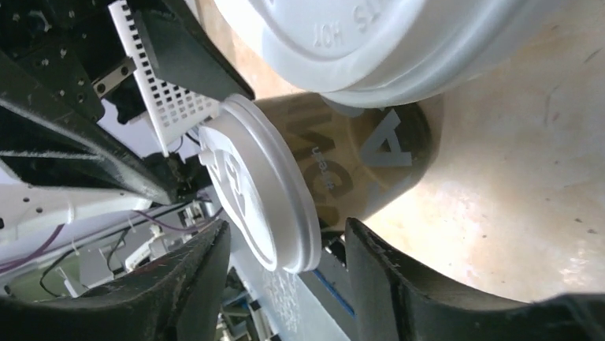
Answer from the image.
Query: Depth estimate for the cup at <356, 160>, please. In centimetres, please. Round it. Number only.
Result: 14
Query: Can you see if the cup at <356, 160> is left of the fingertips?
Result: no
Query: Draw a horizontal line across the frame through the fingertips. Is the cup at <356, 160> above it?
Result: yes
